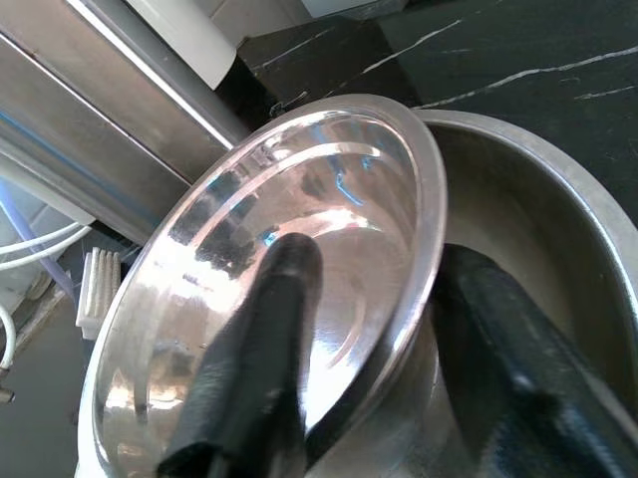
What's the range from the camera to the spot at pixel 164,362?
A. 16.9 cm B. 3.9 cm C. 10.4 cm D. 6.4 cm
A
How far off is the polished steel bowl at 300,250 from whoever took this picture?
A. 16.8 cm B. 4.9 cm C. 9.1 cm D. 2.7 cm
C
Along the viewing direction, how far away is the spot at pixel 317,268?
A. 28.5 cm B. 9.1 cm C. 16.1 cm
B
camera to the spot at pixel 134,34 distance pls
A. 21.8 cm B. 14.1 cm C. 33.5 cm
A
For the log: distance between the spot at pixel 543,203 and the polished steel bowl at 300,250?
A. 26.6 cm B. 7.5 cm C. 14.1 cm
B
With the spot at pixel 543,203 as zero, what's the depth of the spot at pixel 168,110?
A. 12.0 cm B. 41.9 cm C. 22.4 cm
A
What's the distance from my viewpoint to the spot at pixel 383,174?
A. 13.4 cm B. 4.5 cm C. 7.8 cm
A
